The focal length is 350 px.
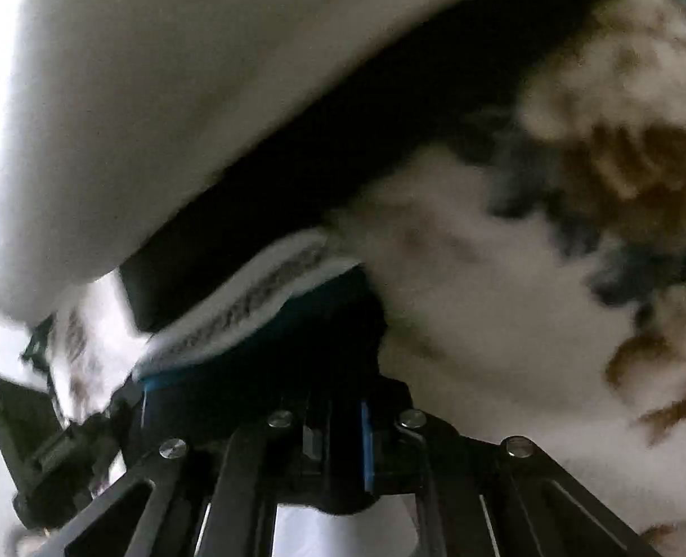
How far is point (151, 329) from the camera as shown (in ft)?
0.35

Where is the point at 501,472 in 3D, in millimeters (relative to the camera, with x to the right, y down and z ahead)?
(35, 44, 63)

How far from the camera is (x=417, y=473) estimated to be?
6.7 cm

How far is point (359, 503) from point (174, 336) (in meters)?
0.08

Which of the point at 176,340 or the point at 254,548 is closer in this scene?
the point at 254,548

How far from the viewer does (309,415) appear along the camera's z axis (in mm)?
81

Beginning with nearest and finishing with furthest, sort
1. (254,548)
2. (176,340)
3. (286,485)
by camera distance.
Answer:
(254,548)
(286,485)
(176,340)

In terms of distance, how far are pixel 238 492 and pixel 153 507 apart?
1.9cm

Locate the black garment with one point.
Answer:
(404,115)

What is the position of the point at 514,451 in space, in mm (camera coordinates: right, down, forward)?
(39, 41, 66)

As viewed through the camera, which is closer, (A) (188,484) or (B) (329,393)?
(A) (188,484)

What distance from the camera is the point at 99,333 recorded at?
0.695ft

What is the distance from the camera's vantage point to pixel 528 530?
46 millimetres

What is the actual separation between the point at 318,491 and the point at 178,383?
6.1 cm

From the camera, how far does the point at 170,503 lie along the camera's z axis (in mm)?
52

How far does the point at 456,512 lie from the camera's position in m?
0.05

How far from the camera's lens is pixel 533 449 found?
0.07m

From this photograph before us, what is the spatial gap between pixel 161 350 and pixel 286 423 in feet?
0.18
